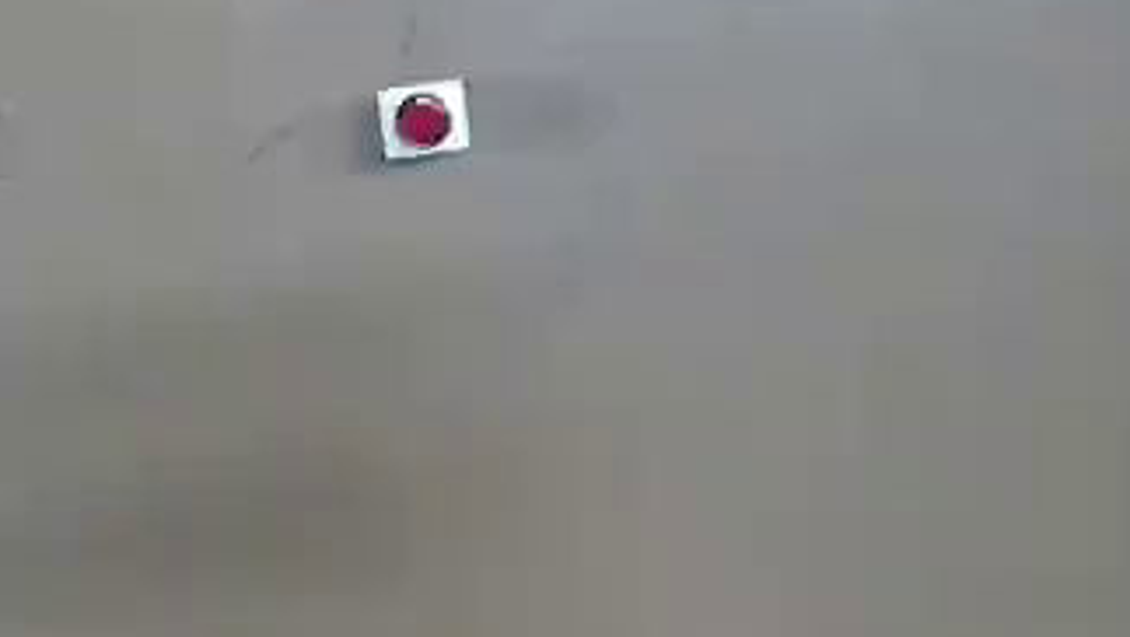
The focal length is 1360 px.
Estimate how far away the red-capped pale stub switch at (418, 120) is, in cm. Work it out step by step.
Physical span: about 3.7 cm
Edges: (379, 120), (467, 120)
Span in the image = 467 - 379 = 88 px
Depth = focal length * physical span / span in the image = 1360 * 3.7 / 88 = 57.2 cm
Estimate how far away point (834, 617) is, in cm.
65.1
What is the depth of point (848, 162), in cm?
62.7
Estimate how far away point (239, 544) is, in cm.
65.4
